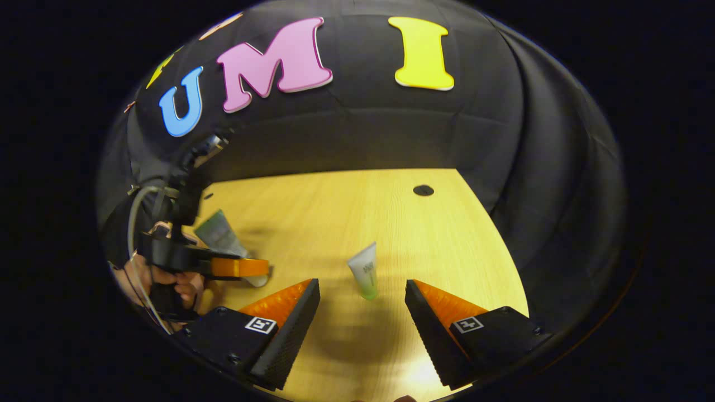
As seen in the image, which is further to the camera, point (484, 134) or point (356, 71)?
point (484, 134)

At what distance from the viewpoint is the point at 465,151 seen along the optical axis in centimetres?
46.5

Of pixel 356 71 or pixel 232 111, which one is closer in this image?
pixel 356 71

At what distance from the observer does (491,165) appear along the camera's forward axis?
483mm

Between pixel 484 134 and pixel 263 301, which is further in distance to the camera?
pixel 484 134

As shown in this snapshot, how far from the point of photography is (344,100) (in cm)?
38.3

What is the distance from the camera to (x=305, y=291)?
0.386 feet

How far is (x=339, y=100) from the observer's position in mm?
384

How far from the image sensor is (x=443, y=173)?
19.69 inches

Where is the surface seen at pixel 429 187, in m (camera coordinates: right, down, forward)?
(0.187, -0.054, 0.444)

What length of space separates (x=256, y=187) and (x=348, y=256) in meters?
0.457

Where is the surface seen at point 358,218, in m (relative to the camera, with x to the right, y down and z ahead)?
(0.001, 0.030, 0.377)

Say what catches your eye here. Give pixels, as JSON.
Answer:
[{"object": "small tube", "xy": [363, 269]}]

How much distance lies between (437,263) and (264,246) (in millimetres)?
335

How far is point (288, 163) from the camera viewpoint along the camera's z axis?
0.553 metres

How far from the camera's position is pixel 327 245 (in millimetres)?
322

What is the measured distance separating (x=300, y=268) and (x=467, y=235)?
1.042 ft

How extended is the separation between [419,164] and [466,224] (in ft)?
0.925
